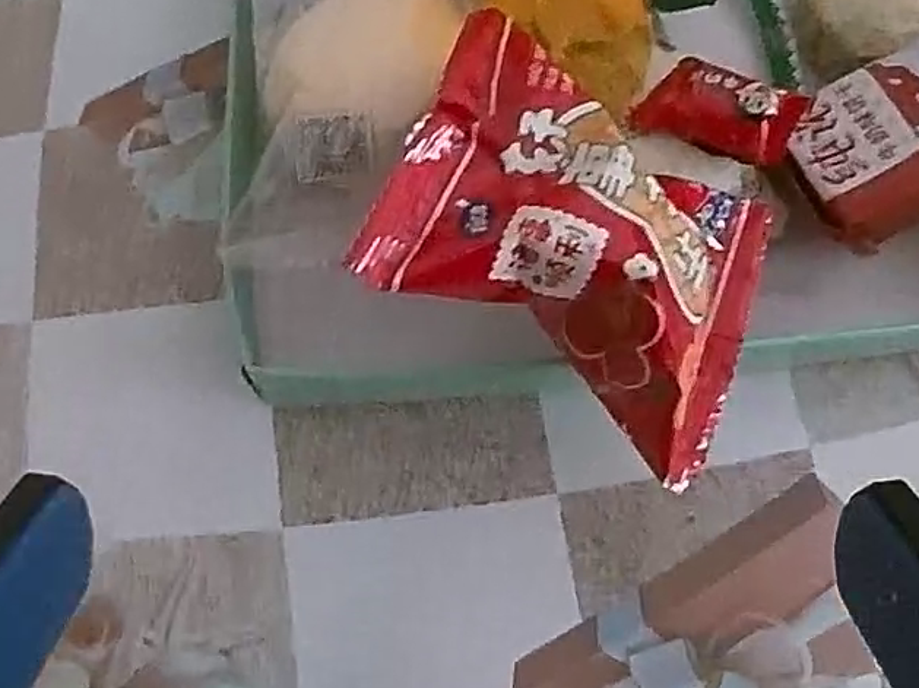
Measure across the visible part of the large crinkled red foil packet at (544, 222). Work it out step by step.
Real size ≈ 7.9 cm
Edges: (410, 132), (736, 351)
Size in pixels = √((736 - 410)² + (351 - 132)²) = 393 px
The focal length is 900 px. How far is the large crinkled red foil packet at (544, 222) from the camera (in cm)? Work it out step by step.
Distance from the camera = focal length × real size / size in pixels = 900 × 7.9 / 393 = 18.1 cm
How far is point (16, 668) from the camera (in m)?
0.081
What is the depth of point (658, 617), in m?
0.190
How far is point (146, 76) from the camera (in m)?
0.261
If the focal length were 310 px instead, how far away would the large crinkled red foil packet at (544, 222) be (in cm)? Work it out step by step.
Distance from the camera = focal length × real size / size in pixels = 310 × 7.9 / 393 = 6.2 cm
